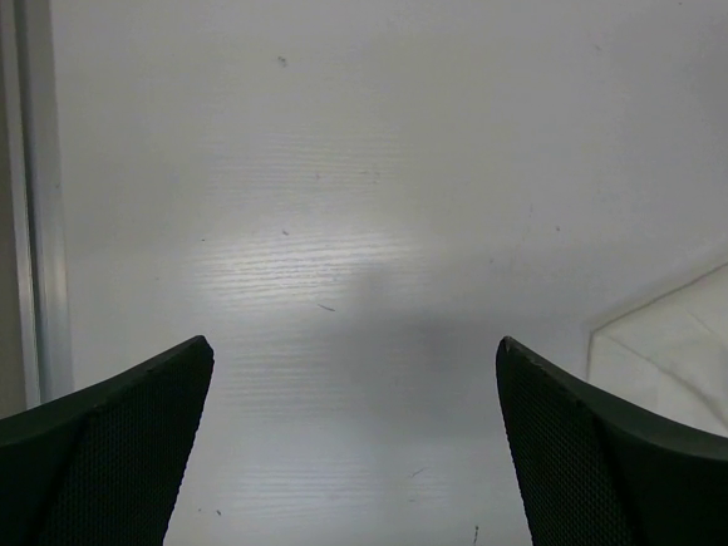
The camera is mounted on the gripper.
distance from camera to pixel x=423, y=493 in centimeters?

About 32.8 cm

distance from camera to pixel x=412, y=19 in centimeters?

About 33.4 cm

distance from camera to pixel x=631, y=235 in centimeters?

About 33.1 cm

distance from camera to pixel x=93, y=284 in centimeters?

About 33.1 cm

